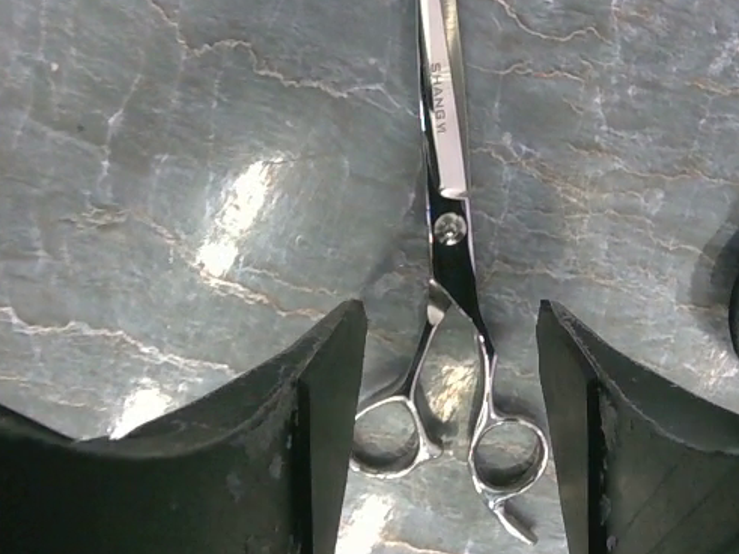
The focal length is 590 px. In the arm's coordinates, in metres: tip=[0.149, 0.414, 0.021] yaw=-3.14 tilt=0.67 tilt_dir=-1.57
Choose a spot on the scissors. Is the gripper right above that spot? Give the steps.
Scissors: at (450, 286)
Going straight down, the gripper lands at: (451, 310)
Gap right in the image ~ 0.000 m
Gap up in the image ~ 0.007 m
Image right, in the arm's axes = (cos(yaw), sin(yaw)) = (cos(-3.14), sin(-3.14)) = (-1.000, -0.002)
Image up, in the arm's axes = (-sin(yaw), cos(yaw)) = (0.002, -1.000)
Move = gap right * image right + gap up * image up = 0.000 * (-1.000, -0.002) + 0.007 * (0.002, -1.000) = (0.000, -0.007) m
New position = tip + move = (0.149, 0.414) + (0.000, -0.007) = (0.149, 0.407) m
Distance to move = sqrt(0.000**2 + (-0.007)**2) = 0.007 m
Lined up (within 0.02 m)? 0.007 < 0.02, so yes
